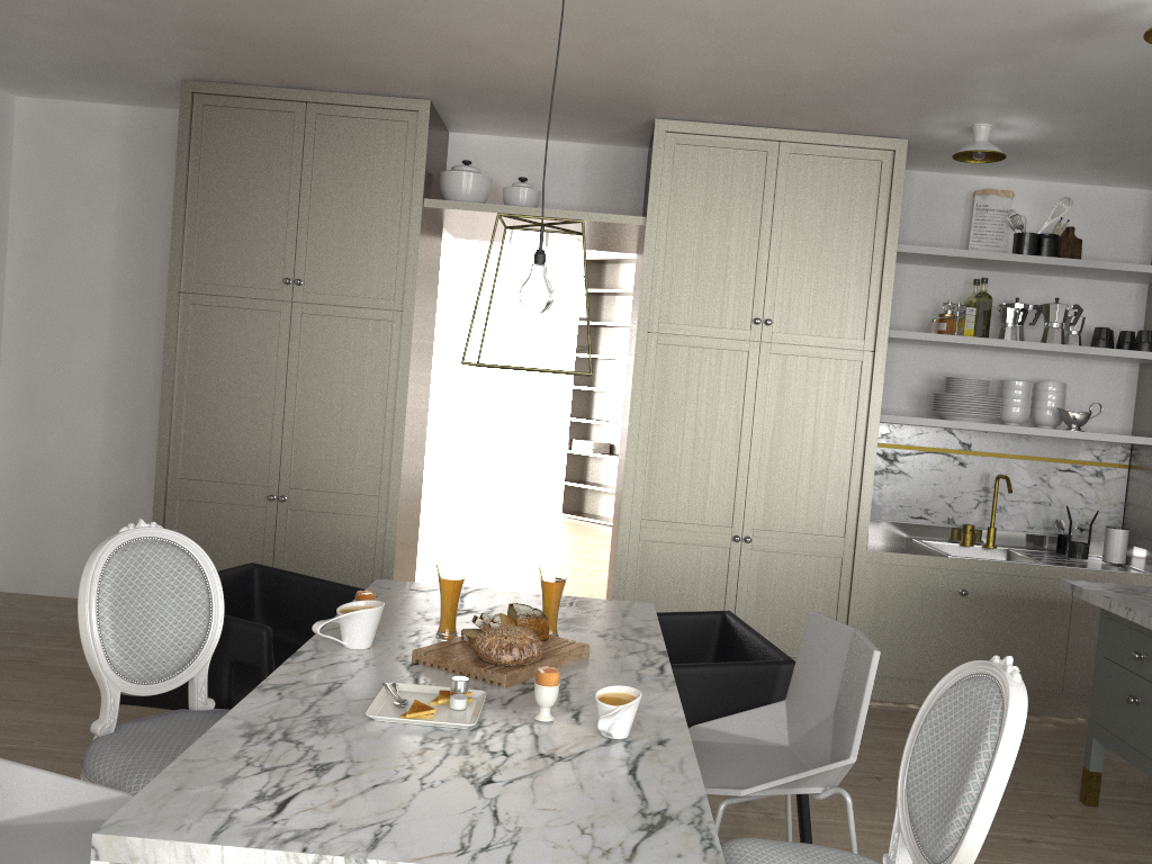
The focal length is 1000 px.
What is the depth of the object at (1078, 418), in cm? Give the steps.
Edge pixels: (1059, 416), (1102, 409)
True span ≈ 19.5 cm
Span in pixels = √((1102 − 1059)² + (416 − 409)²) = 44 px
Distance from the camera = focal length × true span ÷ span in pixels = 1000 × 19.5 ÷ 44 = 443.2 cm
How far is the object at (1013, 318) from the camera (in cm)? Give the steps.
Edge pixels: (1015, 301), (1015, 340)
True span ≈ 17.3 cm
Span in pixels = 340 − 301 = 39 px
Distance from the camera = focal length × true span ÷ span in pixels = 1000 × 17.3 ÷ 39 = 443.6 cm
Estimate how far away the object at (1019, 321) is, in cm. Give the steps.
Edge pixels: (1019, 298), (1019, 341)
True span ≈ 19.5 cm
Span in pixels = 341 − 298 = 43 px
Distance from the camera = focal length × true span ÷ span in pixels = 1000 × 19.5 ÷ 43 = 453.5 cm
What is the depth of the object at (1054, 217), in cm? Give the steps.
Edge pixels: (1069, 196), (1043, 234)
True span ≈ 20.3 cm
Span in pixels = √((1069 − 1043)² + (234 − 196)²) = 46 px
Distance from the camera = focal length × true span ÷ span in pixels = 1000 × 20.3 ÷ 46 = 441.3 cm
